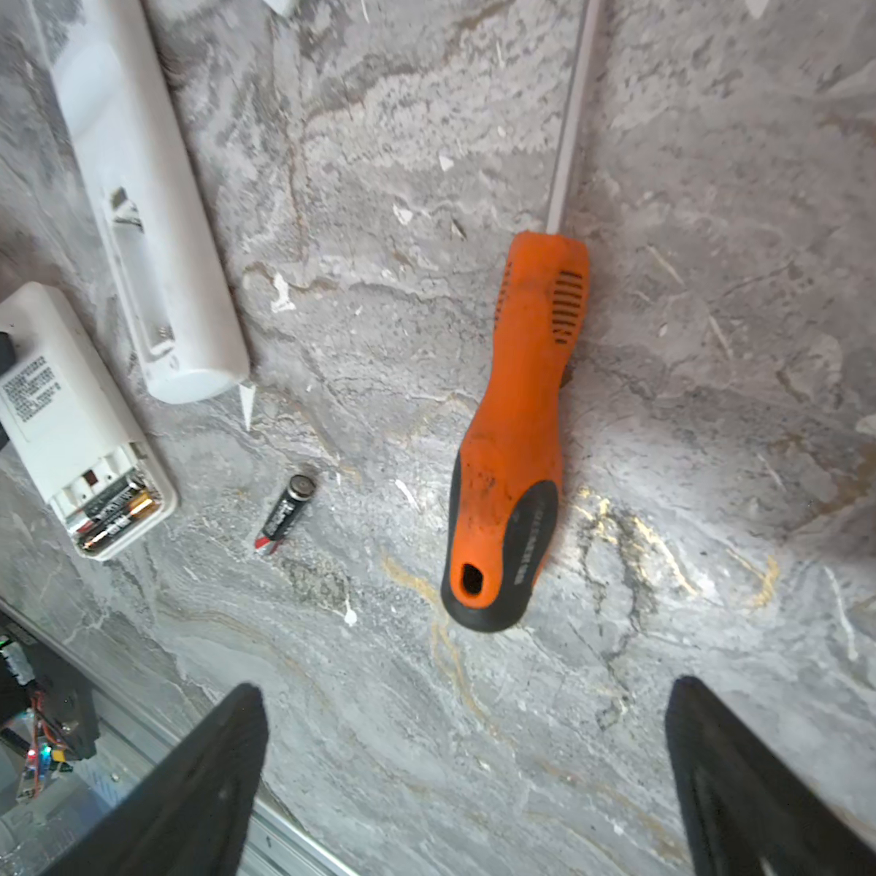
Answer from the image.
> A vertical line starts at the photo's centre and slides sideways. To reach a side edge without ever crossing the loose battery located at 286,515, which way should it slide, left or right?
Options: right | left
right
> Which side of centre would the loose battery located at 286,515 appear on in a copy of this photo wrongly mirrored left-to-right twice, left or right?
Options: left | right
left
